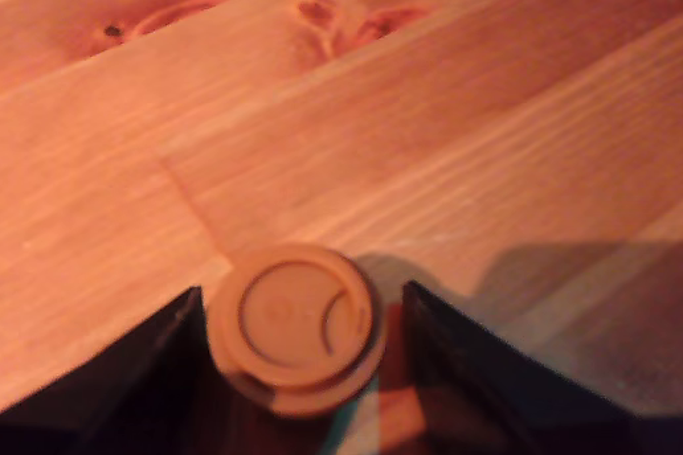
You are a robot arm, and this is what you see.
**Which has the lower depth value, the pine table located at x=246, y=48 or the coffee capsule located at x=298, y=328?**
The coffee capsule

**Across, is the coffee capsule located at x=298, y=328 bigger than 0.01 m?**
Yes

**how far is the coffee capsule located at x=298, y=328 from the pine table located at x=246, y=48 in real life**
Around 11.4 cm

